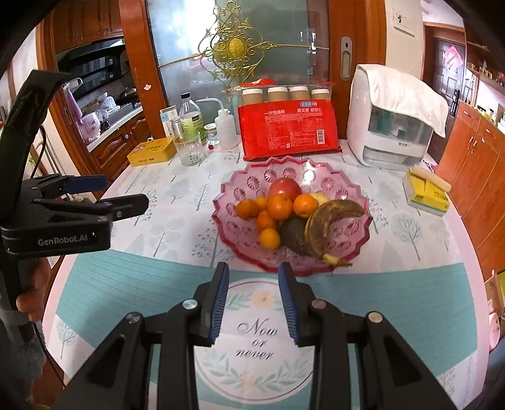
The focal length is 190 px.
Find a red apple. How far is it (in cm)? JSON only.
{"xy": [286, 187], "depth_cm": 34.8}
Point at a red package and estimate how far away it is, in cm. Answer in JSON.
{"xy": [279, 128], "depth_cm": 46.8}
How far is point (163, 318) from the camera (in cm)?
7.0
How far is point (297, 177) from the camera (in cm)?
41.2
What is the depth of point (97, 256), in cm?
35.4
